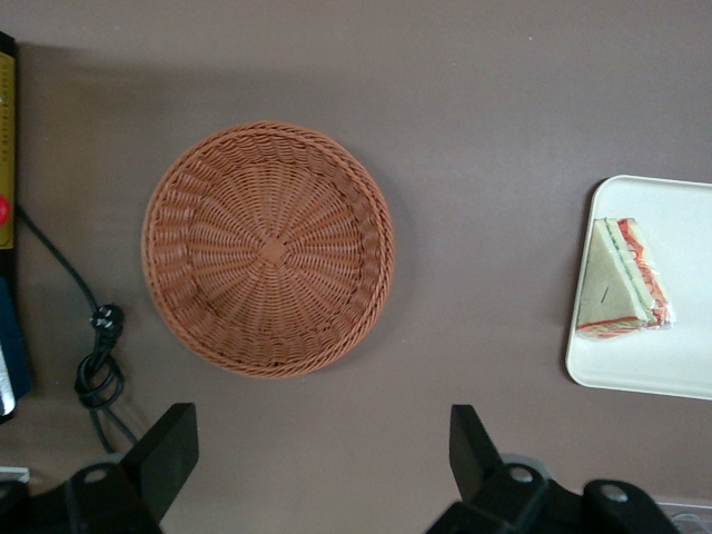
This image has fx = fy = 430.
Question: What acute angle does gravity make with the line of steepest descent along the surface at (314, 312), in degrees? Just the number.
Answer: 83

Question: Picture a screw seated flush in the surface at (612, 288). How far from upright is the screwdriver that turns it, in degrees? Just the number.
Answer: 86

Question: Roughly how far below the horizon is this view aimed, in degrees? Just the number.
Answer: 84

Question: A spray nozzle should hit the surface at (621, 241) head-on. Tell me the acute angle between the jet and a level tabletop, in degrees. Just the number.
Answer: 45

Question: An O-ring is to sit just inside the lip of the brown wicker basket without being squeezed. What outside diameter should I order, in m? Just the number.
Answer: 0.27

